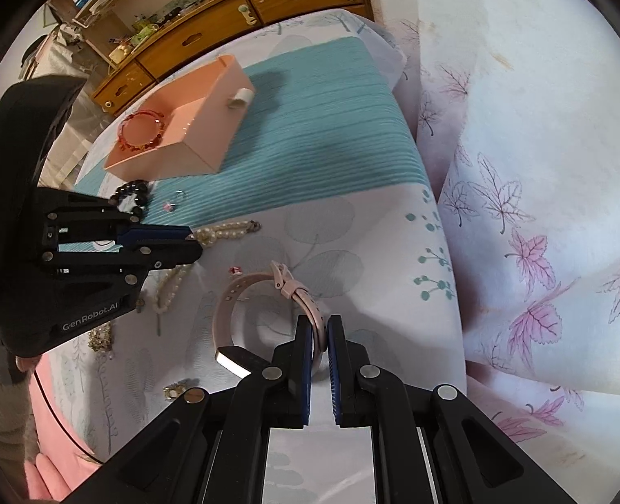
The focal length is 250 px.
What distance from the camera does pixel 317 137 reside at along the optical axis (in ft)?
0.664

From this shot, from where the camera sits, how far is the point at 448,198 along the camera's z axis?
1.345 feet

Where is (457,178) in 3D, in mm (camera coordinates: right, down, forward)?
(241, -124, 349)

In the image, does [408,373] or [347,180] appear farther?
[347,180]

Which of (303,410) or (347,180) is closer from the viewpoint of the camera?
(303,410)

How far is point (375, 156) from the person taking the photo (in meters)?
0.179

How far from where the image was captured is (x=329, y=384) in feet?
0.456

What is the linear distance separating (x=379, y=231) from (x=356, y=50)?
25.3 cm

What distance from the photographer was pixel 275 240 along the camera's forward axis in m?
0.182

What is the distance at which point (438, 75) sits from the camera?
34.9 centimetres

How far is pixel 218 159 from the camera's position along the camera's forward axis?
0.729 ft

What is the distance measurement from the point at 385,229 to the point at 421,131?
0.489m

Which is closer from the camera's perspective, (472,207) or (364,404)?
(364,404)

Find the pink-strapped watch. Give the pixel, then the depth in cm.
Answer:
[241, 309], 17.3 cm

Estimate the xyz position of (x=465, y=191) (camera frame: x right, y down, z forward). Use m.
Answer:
(0.250, -0.099, 0.341)

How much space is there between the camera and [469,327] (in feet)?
1.308

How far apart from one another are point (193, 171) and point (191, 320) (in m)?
0.149

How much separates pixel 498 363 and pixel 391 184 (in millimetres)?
309
